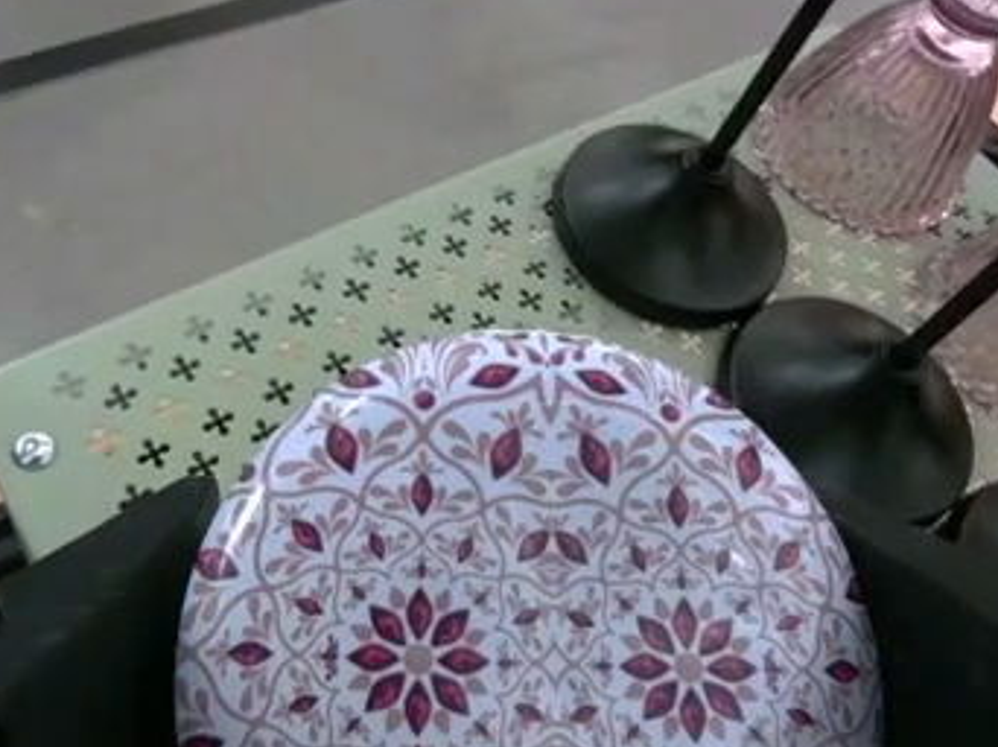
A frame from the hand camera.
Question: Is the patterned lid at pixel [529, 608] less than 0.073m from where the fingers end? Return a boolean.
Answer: True

